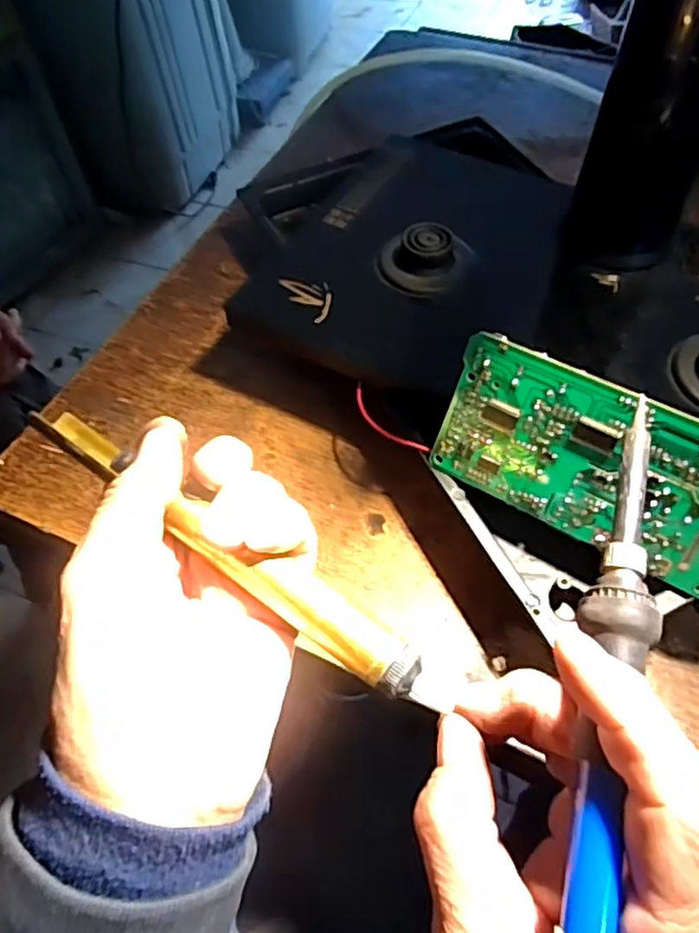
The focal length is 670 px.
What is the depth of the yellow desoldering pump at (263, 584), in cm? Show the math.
Edge pixels: (58, 416), (447, 710)
Physical size ≈ 17.6 cm
Size in pixels = √((447 − 58)² + (710 − 416)²) = 488 px
Distance = focal length × physical size / size in pixels = 670 × 17.6 / 488 = 24.2 cm
